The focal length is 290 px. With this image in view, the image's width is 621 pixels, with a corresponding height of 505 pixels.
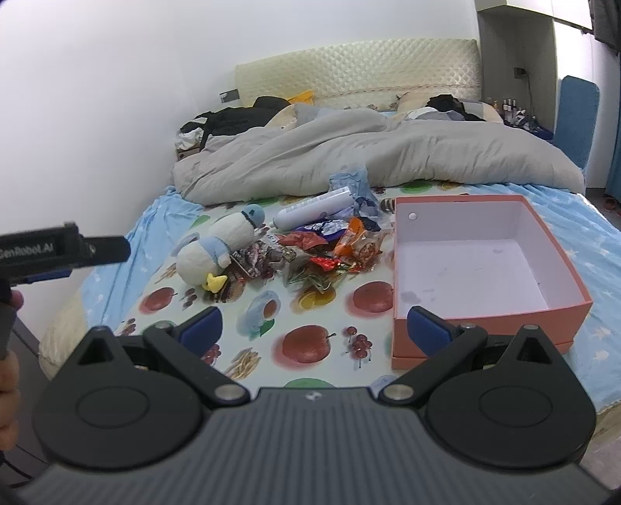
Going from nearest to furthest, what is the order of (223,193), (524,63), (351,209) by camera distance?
(351,209)
(223,193)
(524,63)

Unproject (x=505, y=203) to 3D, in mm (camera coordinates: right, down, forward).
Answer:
(423, -82, 543)

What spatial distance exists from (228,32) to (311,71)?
798mm

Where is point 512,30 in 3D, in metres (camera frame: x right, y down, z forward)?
(1.444, -1.544, 1.302)

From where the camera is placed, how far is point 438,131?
91.7 cm

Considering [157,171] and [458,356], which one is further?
[157,171]

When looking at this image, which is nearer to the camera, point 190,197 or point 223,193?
point 223,193

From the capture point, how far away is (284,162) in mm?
944

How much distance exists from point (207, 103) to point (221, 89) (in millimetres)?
178

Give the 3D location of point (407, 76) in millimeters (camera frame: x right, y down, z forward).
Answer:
(643, -1150, 1720)

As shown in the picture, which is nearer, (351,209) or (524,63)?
(351,209)

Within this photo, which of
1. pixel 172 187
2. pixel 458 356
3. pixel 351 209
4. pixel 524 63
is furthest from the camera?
pixel 524 63

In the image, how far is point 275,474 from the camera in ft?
0.113

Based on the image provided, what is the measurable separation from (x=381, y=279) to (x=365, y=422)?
550 mm

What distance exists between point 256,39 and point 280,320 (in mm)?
2160

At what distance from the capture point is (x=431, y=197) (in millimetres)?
586

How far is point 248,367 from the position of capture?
0.442m

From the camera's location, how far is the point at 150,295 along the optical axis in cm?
64.5

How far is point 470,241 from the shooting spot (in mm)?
610

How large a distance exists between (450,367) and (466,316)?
461 millimetres

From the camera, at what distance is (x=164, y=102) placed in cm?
178.1

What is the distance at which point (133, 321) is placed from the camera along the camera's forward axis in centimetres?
56.9

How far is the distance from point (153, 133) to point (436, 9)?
2218 mm
